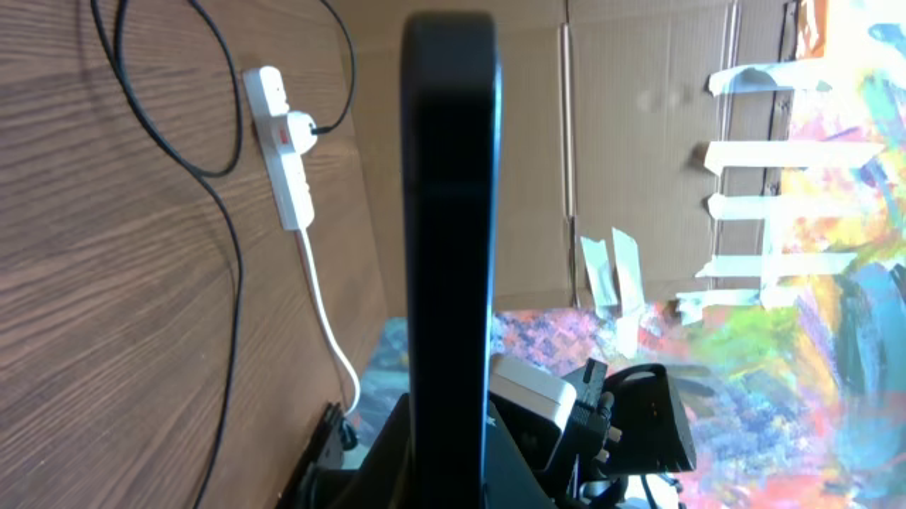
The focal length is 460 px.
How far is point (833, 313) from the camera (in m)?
1.03
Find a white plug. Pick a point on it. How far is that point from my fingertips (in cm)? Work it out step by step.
Where the fingertips would meet: at (449, 418), depth ≈ 9.5 cm
White plug: at (285, 126), depth ≈ 55.2 cm
Forward = object depth − fingertip depth = 55.2 − 9.5 = 45.7 cm
Right of the fingertips ≈ -20.2 cm
Down from the fingertips ≈ -18.9 cm
Total distance = √(forward² + right² + down²) = √(45.7² + (-20.2)² + (-18.9)²) = 53.4 cm
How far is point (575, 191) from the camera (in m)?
0.97
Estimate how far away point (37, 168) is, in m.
0.29
